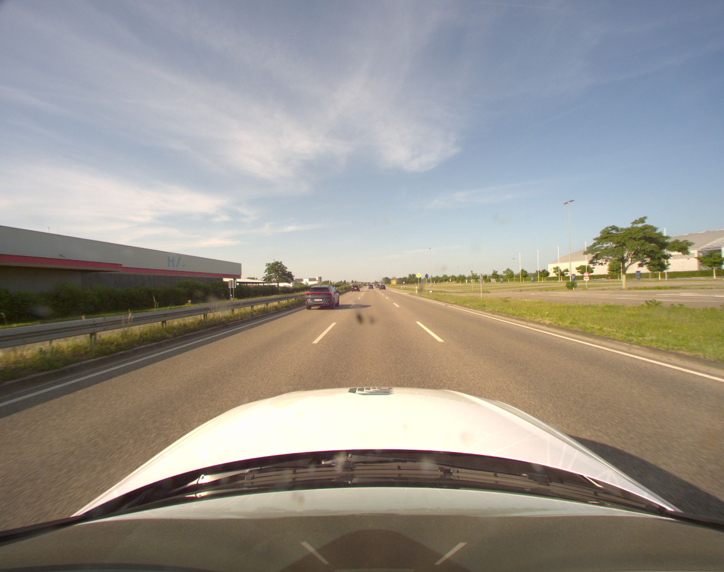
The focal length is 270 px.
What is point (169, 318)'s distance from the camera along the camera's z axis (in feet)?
26.5

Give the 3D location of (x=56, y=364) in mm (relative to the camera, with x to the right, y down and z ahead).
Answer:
(-5497, 1394, 4797)

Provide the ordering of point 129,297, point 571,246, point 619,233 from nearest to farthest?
1. point 129,297
2. point 619,233
3. point 571,246

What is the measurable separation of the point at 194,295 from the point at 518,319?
4736 cm

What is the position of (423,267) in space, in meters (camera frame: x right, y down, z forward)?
(7.82, -2.26, 37.53)

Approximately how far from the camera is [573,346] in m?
6.48

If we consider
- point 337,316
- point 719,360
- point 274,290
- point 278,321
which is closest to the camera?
point 719,360

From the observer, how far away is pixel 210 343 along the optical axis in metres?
7.47

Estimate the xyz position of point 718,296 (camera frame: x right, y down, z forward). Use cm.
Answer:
(2375, 83, 1829)

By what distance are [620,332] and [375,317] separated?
332 inches

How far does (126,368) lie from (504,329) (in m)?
9.95

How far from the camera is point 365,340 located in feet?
24.8

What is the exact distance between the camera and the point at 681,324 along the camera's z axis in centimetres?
958

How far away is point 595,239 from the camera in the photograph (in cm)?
3678

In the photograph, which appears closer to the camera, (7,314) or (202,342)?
(202,342)

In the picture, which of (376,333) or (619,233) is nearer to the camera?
(376,333)

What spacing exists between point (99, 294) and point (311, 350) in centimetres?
3458

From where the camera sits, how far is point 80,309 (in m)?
26.2

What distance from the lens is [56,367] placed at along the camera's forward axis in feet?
15.6

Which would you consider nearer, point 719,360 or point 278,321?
point 719,360

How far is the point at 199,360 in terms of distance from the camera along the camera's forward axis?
5.74m

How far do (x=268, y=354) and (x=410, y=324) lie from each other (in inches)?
221

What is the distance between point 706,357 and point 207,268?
239ft
